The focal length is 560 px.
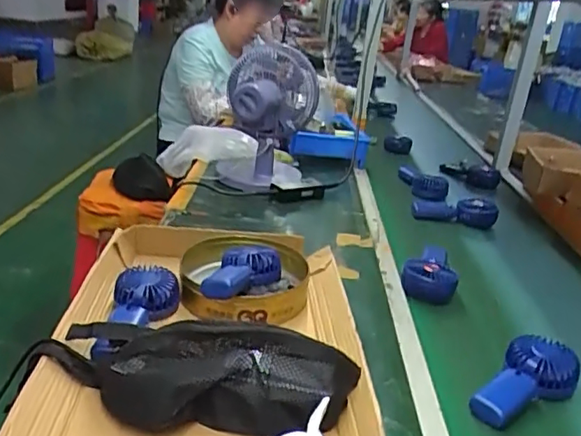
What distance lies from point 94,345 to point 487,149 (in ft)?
4.719

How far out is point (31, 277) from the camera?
75.80 inches

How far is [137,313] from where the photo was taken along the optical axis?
0.679 meters

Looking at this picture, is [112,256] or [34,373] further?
[112,256]

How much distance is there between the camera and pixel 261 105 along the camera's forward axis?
1038 millimetres

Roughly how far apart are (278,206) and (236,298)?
42.9 cm

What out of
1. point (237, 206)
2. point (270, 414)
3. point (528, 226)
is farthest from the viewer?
point (528, 226)

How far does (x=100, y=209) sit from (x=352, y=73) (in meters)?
1.714

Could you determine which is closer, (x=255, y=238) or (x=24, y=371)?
(x=24, y=371)

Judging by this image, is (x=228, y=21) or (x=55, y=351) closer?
(x=55, y=351)

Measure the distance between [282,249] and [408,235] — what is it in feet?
2.480

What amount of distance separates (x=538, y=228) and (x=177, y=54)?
104.7 centimetres

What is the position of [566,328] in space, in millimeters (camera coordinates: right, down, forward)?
(432, 173, 889)

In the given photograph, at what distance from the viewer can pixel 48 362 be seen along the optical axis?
1.937 feet

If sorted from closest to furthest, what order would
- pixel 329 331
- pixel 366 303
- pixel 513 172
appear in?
pixel 329 331
pixel 366 303
pixel 513 172

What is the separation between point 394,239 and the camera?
1588 mm

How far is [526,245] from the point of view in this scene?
1.151 m

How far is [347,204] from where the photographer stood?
3.919 feet

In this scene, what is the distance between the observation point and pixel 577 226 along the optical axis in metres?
1.142

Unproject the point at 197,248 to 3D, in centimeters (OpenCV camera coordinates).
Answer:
(-14.6, 4.8, 87.0)

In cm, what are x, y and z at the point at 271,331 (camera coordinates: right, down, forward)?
(-2.0, 11.5, 56.6)

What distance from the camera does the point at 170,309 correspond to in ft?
2.388

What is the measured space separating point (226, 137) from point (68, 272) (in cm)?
99.1
